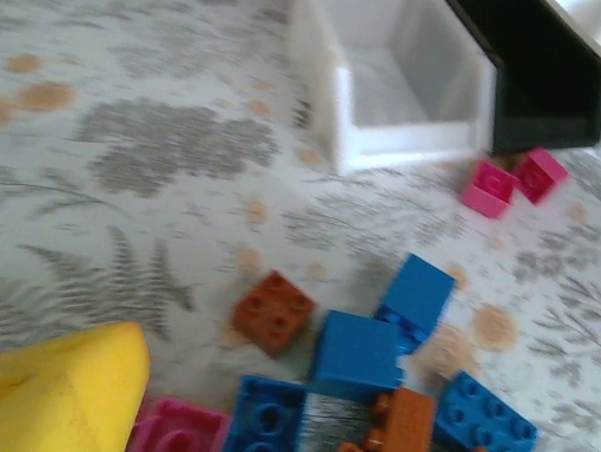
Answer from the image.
<question>10 millimeters wide hole, the brown brick at (273, 310) pass or not
Yes or no?</question>
<answer>no</answer>
<question>Is the pink brick at (173, 434) or the brown brick at (273, 310) the nearer one?</question>
<answer>pink brick</answer>
<question>How much distance lies between the brown brick at (273, 310) and the pink brick at (173, 434), point to point, in millimetres? Just the number.</question>
<answer>68</answer>
